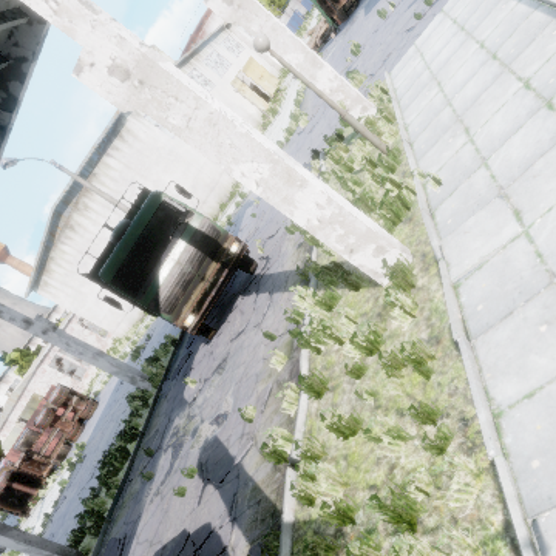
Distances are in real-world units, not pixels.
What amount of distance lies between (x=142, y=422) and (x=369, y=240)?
13.2 metres

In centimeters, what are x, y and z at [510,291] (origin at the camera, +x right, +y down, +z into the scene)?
(239, 15, 494)

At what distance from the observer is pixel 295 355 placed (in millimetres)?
8821

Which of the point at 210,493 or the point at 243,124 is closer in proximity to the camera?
the point at 243,124

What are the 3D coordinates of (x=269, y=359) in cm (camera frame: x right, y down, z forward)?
(-15, 168, 990)

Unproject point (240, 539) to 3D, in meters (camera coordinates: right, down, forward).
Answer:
(-0.53, 3.74, 6.71)

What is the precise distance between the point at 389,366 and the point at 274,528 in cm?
264

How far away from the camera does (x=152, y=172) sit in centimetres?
3260

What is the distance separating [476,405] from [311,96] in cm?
2548

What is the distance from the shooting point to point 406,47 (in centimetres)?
1493

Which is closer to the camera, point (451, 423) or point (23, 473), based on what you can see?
point (451, 423)

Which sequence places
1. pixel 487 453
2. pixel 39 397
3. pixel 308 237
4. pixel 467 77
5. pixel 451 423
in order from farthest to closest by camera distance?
pixel 39 397 > pixel 308 237 > pixel 467 77 > pixel 451 423 > pixel 487 453

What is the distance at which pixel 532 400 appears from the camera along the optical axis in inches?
154

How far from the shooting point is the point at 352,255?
23.6ft

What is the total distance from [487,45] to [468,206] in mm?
4562

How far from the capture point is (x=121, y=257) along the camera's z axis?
1334cm

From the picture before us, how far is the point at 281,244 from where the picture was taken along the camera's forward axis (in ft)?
47.2

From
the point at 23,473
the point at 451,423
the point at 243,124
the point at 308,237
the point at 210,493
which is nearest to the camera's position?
the point at 451,423

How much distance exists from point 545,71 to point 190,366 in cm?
1211

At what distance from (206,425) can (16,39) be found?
408 inches

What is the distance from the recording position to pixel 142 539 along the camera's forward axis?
10.2 meters

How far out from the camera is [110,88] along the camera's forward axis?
631 centimetres

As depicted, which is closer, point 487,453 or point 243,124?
point 487,453
